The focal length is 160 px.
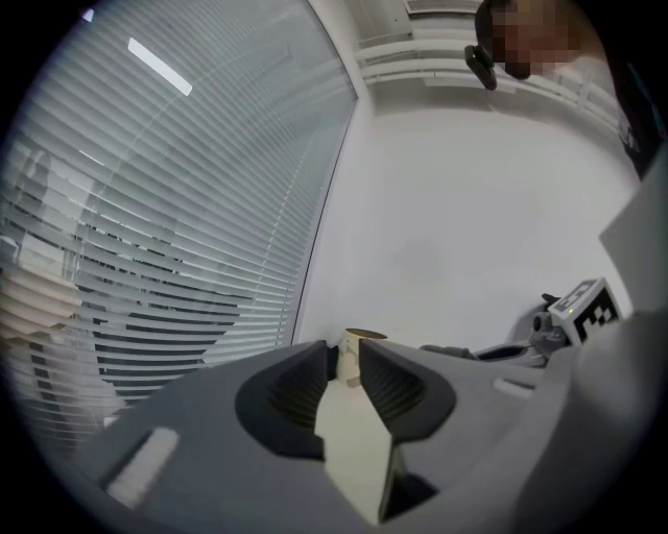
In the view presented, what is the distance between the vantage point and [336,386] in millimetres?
438

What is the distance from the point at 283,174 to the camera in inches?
16.42

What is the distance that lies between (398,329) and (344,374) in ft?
0.895

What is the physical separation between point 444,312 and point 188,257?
2.566 feet

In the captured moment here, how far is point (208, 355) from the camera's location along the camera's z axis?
267 mm

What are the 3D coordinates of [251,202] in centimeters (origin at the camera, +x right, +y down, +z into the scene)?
(-20.5, -15.6, 34.3)

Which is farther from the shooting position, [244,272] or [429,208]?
[429,208]

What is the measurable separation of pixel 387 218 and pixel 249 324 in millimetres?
700

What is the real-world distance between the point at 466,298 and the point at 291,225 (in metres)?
0.693

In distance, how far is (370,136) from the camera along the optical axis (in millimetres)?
904

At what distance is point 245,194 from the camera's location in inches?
12.85

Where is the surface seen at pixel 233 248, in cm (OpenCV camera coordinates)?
(-23.0, -4.1, 31.9)

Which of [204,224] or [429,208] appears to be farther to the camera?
[429,208]

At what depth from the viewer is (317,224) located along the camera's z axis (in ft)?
1.851

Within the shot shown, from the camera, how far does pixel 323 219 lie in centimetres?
57.8

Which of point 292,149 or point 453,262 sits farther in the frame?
point 453,262

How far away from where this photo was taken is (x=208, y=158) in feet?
0.753
